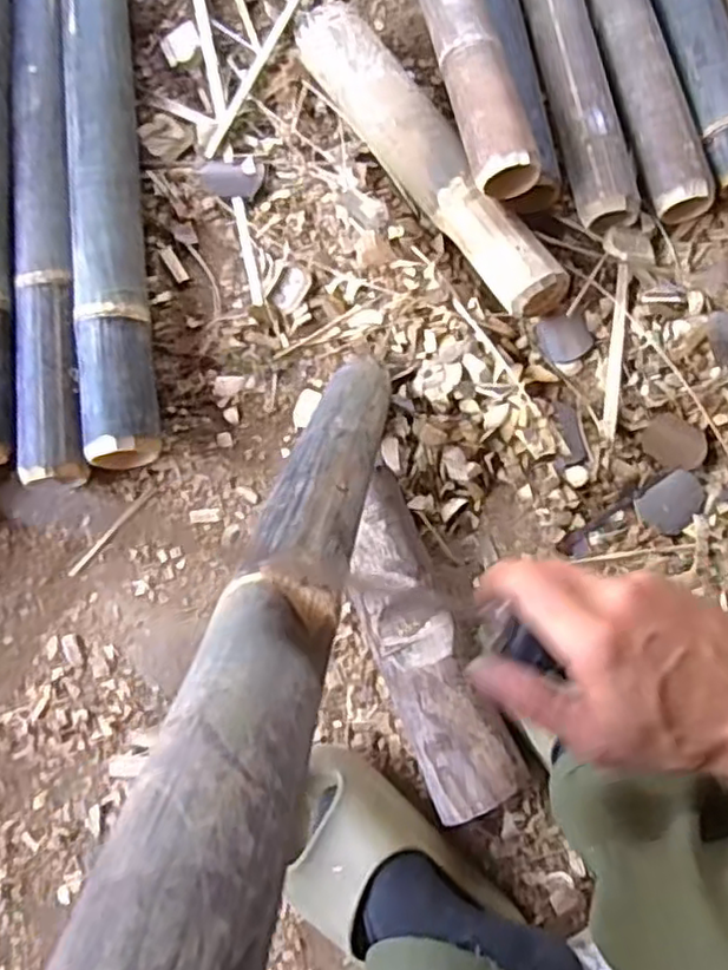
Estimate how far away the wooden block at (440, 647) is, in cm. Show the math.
Edge pixels: (371, 482), (512, 802)
Physical size ≈ 28.4 cm
Apparent size = √((512 − 371)² + (802 − 482)²) = 350 px
Focal length ≈ 770 px
Distance = focal length × physical size ÷ apparent size = 770 × 28.4 ÷ 350 = 62.5 cm
